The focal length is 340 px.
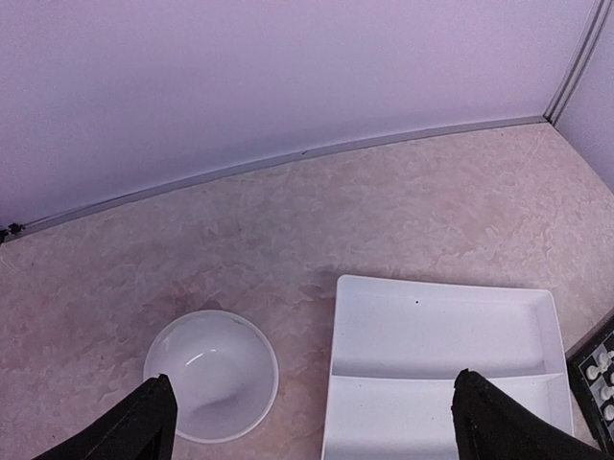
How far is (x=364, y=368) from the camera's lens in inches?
12.42

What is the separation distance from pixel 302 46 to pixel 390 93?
174mm

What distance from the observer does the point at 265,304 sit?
354mm

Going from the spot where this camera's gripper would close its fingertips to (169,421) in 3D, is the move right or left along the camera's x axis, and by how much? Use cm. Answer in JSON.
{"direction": "left", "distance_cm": 4.7}

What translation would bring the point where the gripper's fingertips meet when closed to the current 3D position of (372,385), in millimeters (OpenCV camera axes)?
(62, 101, 211)

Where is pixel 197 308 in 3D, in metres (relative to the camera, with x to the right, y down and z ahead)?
(-0.120, 0.084, 0.347)

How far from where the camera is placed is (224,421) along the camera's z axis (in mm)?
254

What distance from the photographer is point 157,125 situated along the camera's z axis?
0.398m

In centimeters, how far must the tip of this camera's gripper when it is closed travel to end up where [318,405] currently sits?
23.1

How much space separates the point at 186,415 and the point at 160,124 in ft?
1.131

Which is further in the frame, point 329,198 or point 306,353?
point 329,198

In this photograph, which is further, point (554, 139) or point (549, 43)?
point (554, 139)

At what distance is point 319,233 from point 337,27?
0.262 meters

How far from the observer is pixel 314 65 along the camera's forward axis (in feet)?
1.344

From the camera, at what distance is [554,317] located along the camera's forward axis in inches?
12.47

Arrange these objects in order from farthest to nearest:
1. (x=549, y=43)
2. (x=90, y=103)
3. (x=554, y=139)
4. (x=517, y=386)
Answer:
(x=554, y=139) > (x=549, y=43) > (x=90, y=103) > (x=517, y=386)

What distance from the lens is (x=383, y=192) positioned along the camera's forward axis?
457mm

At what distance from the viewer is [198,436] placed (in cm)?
22.4

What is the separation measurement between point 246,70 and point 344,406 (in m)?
0.394

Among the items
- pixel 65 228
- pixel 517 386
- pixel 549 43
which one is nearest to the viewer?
pixel 517 386

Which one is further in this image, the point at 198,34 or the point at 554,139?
the point at 554,139

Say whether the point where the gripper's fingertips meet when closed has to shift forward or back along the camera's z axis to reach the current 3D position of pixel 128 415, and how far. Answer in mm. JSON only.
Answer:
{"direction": "back", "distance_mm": 25}

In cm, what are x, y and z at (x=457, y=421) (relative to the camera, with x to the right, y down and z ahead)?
(4.8, 6.1, 9.0)

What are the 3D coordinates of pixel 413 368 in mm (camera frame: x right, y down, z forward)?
(107, 141, 316)

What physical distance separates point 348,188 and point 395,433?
0.311 metres

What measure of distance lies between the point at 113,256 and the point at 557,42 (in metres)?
0.865

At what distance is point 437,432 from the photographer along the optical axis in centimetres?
27.5
